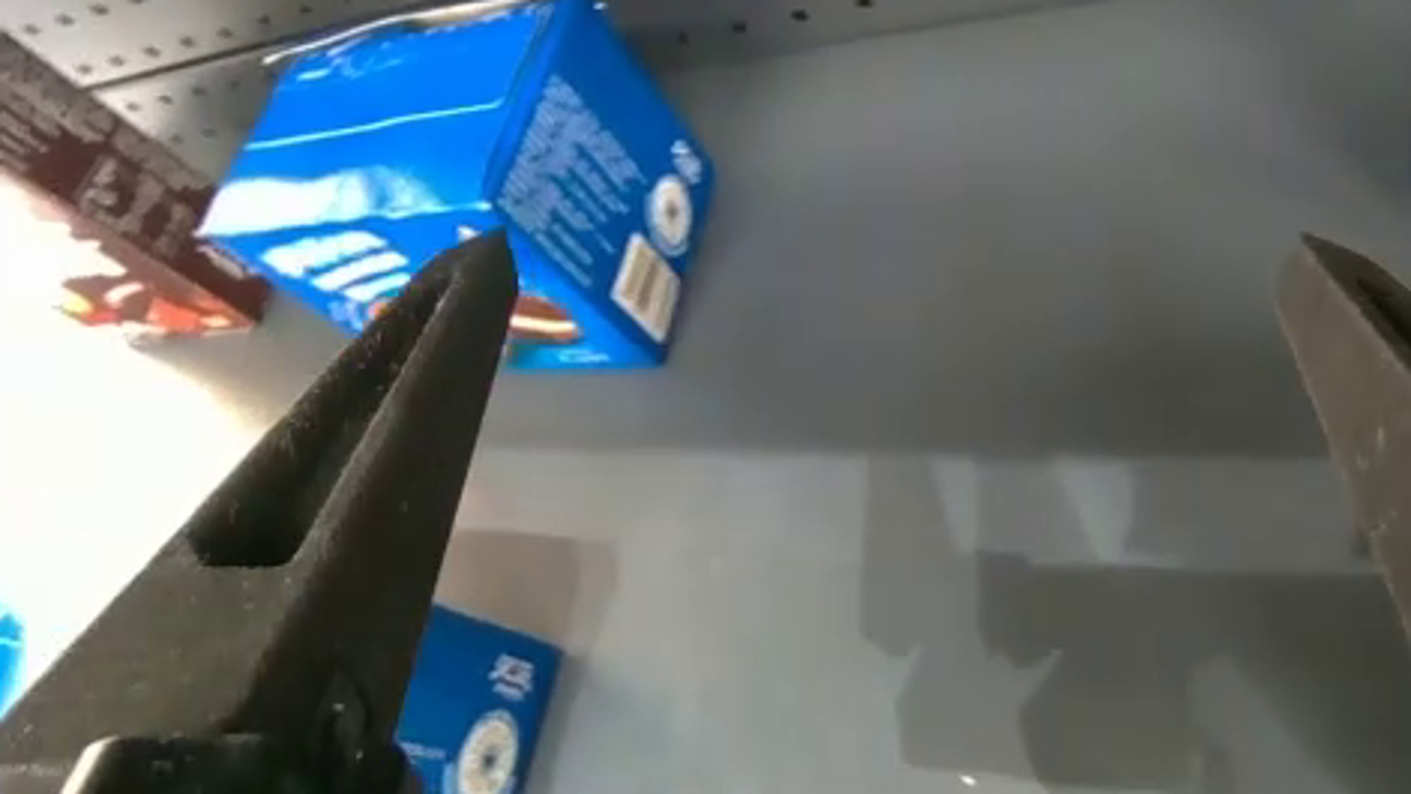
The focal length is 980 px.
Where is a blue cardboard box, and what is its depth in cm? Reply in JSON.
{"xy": [468, 118], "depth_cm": 25.3}
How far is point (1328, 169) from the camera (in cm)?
26.9
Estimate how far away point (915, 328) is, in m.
0.288
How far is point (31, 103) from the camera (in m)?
0.329
